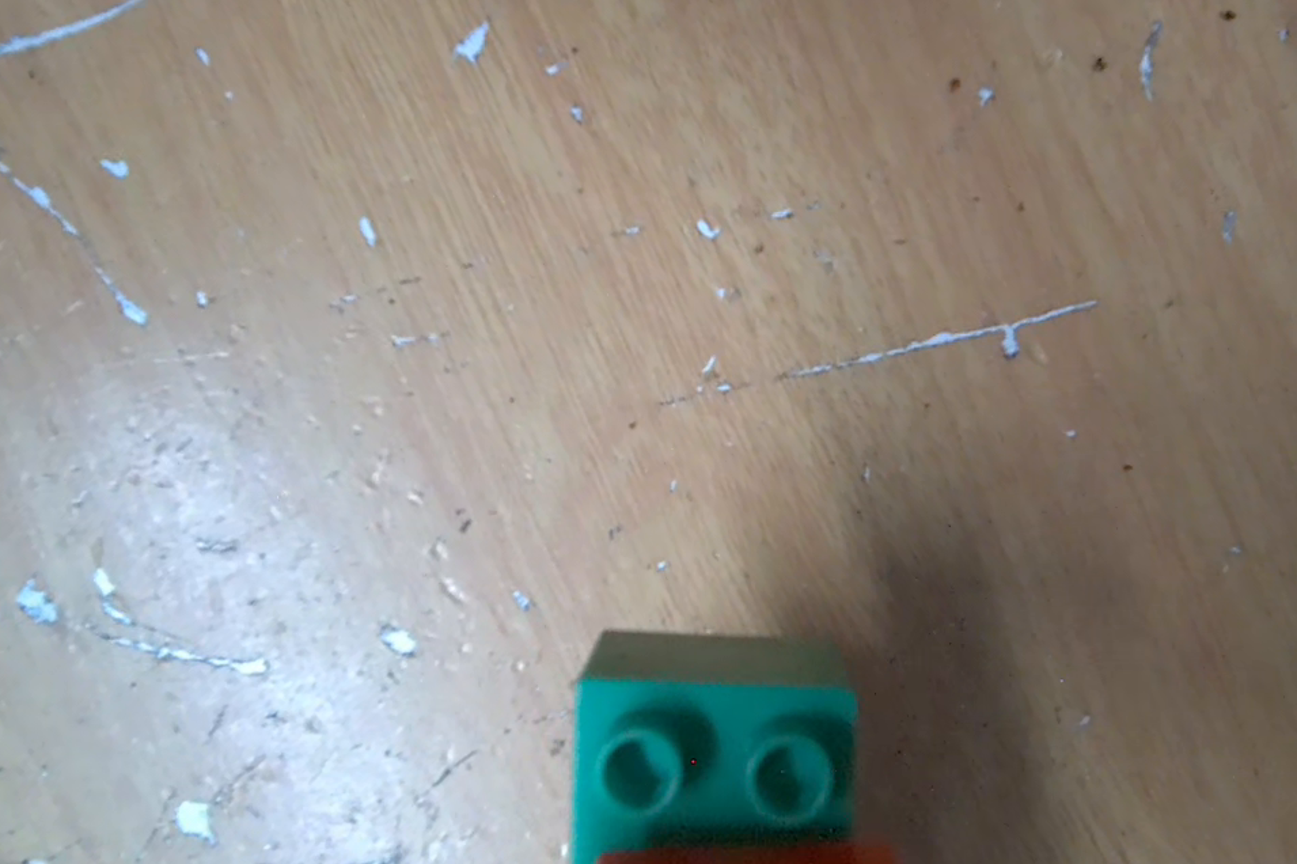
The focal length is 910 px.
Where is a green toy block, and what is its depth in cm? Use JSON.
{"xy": [715, 723], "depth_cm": 9.6}
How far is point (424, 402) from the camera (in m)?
0.173
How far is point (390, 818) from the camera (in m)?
0.178
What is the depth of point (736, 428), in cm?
17.3
